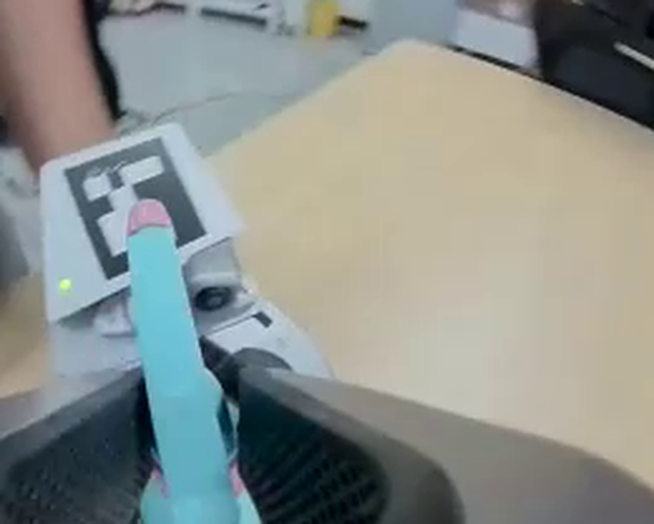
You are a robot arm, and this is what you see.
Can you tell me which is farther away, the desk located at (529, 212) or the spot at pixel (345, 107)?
spot at pixel (345, 107)
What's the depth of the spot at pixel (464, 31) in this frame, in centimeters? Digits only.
258.6
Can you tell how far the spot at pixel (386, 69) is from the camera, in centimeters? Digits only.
62.4
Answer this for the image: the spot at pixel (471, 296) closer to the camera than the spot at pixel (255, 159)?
Yes.
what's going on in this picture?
a gripper with dark ridged fingers is holding a long teal object with a pink tip over a light wooden table, with a white device carrying a black and white marker behind it and part of someone's arm at the left.
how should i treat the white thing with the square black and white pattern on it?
hold it by its edges and keep the pattern uncovered and clean.
